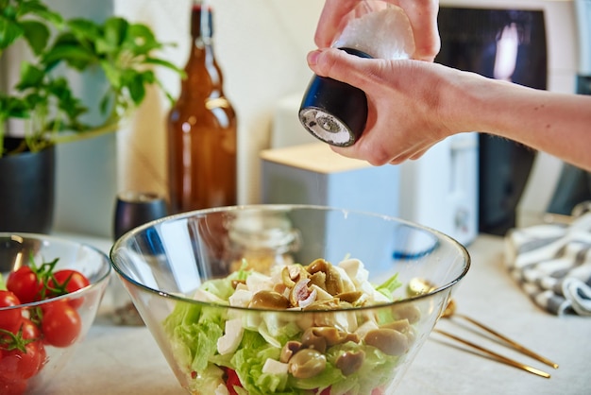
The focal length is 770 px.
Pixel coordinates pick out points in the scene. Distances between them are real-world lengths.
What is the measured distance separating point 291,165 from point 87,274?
45 cm

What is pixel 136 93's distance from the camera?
121 centimetres

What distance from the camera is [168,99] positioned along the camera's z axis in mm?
1362

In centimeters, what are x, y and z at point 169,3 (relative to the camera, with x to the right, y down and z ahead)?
(-23, -35, 139)

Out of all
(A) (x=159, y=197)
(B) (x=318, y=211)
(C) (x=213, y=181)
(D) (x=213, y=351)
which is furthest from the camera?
(C) (x=213, y=181)

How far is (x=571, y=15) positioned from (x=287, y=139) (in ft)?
2.02

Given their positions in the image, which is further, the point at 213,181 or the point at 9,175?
the point at 213,181

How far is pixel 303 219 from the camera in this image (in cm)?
106

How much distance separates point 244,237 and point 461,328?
1.17ft

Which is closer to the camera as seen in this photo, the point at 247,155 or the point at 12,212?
the point at 12,212

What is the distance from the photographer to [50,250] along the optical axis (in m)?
1.05

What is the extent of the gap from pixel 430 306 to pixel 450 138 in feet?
2.65

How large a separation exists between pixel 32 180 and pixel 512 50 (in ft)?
3.16

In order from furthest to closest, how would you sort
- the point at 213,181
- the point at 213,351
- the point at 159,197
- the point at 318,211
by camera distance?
the point at 213,181 → the point at 159,197 → the point at 318,211 → the point at 213,351

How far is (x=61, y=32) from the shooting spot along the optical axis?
1.36m

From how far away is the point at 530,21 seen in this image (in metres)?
1.56

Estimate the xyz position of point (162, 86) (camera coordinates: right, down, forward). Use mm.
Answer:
(-218, -183, 1271)

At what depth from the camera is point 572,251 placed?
4.42ft

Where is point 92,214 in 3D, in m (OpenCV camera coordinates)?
(-0.38, 0.03, 1.46)

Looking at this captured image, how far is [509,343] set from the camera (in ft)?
3.54

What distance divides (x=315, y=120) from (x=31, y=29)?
0.60 metres

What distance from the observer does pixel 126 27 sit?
1218 mm

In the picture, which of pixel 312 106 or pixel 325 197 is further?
pixel 325 197
